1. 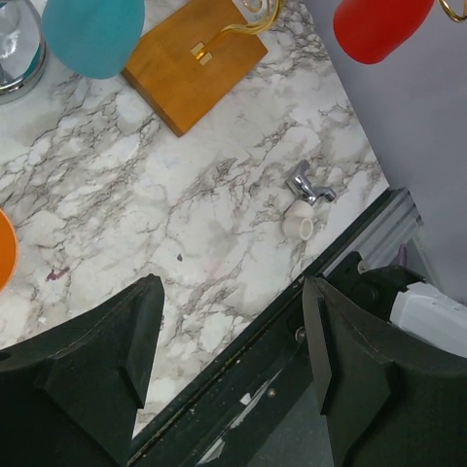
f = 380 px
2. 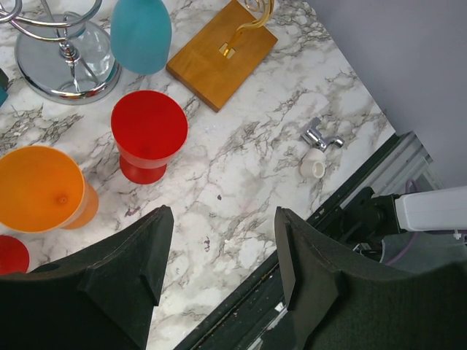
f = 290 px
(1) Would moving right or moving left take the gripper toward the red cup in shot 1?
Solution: right
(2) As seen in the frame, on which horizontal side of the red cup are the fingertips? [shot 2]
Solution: right
